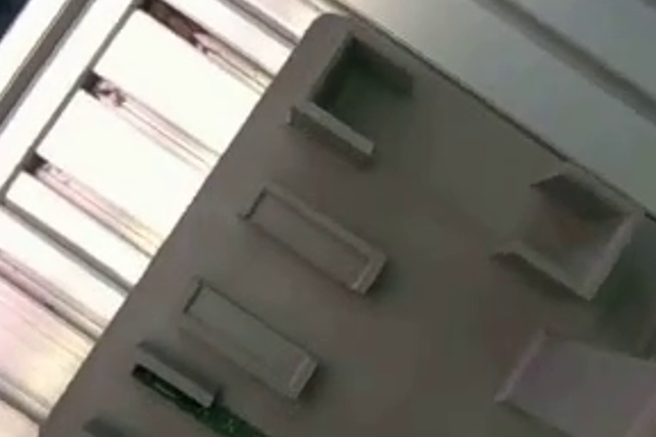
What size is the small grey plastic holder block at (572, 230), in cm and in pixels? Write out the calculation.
Physical span ≈ 3.9 cm
Edges: (544, 279), (600, 182)
Span in the image = √((600 - 544)² + (279 - 182)²) = 112 px
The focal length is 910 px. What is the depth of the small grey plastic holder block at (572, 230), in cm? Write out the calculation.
Distance = focal length × physical span / span in the image = 910 × 3.9 / 112 = 31.7 cm
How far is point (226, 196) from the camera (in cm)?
35.2
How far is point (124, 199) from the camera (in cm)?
35.9
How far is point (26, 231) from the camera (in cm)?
35.9
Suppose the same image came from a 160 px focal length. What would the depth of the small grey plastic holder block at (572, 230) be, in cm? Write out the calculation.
Distance = focal length × physical span / span in the image = 160 × 3.9 / 112 = 5.6 cm
